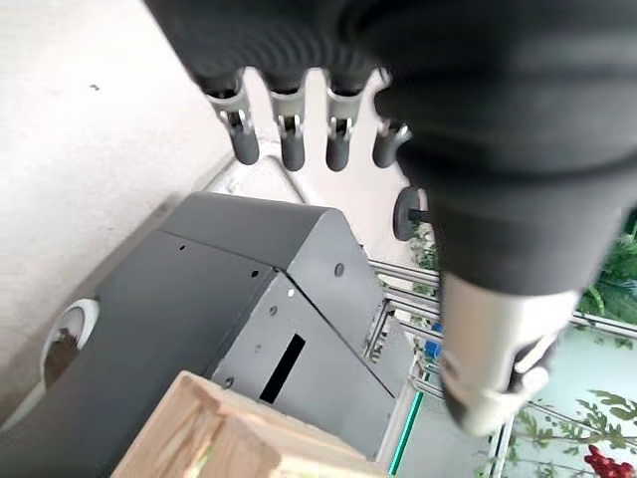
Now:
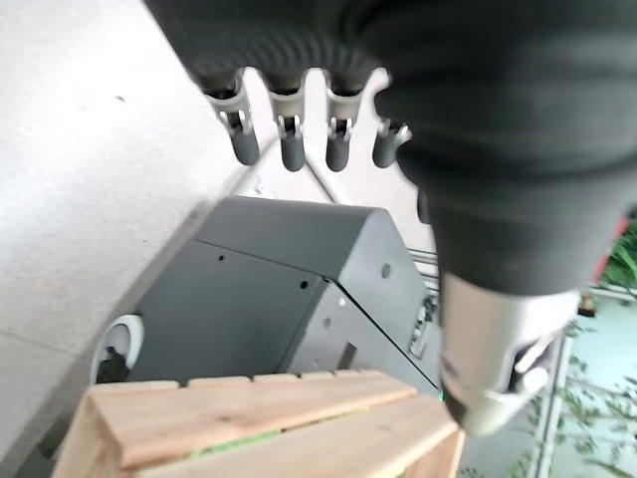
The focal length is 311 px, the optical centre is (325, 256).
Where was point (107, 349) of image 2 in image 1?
[61, 330]
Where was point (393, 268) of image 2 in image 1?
[347, 268]
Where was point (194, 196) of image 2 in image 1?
[165, 190]
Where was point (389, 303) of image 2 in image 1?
[341, 300]
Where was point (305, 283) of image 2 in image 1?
[255, 272]
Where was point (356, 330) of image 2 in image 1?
[305, 323]
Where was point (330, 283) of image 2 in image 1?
[280, 273]
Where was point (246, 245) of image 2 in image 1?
[207, 236]
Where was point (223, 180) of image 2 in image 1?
[196, 177]
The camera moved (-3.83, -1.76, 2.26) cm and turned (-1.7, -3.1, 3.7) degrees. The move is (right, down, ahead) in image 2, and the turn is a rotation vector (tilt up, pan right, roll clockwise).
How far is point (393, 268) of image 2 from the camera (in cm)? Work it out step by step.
Same point in image 1: (347, 268)
Lens distortion: small
Without the rotation = (347, 268) rotated by (1.7, 3.1, -3.7) degrees = (364, 257)
Parallax in x = 364 - 393 = -29 px
Pixels from centre = 364 - 325 = 39 px
Depth = (focal length × move right - pixels from centre × move ahead) / parallax = (311 × (-3.83) - 39 × 2.26) / (-29) = (-1191.13 - 88.14) / (-29) = -1279.27 / (-29) = 44.1 cm
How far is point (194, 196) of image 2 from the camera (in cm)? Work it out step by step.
Same point in image 1: (165, 190)
Lens distortion: small
Without the rotation = (165, 190) rotated by (1.7, 3.1, -3.7) degrees = (181, 192)
Parallax in x = 181 - 194 = -13 px
Pixels from centre = 181 - 325 = -144 px
Depth = (focal length × move right - pixels from centre × move ahead) / parallax = (311 × (-3.83) - (-144) × 2.26) / (-13) = (-1191.13 - (-325.44)) / (-13) = -865.69 / (-13) = 66.6 cm
